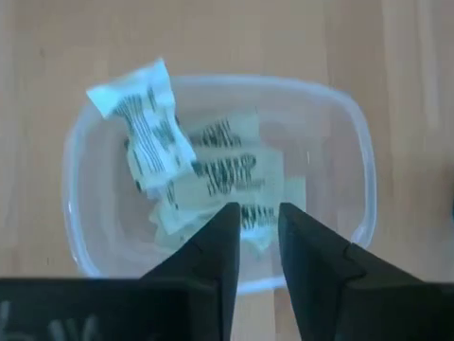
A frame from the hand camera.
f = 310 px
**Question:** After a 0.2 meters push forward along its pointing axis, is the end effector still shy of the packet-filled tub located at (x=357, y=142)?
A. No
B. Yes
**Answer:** A

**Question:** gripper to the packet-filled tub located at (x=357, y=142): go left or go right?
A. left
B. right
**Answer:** B

